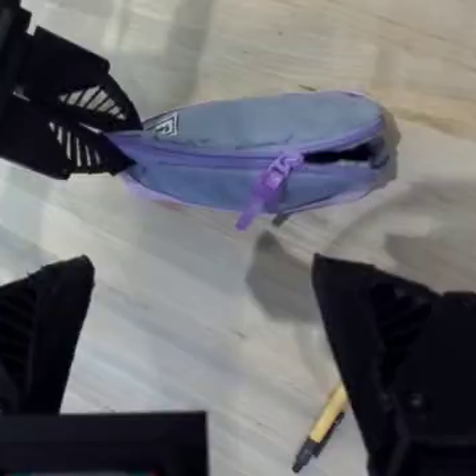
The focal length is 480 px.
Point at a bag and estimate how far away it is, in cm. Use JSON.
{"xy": [279, 154], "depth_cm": 30.3}
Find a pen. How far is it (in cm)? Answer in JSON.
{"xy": [332, 415], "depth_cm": 38.4}
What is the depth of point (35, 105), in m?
0.315
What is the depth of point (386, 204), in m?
0.371
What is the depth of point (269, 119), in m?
0.320
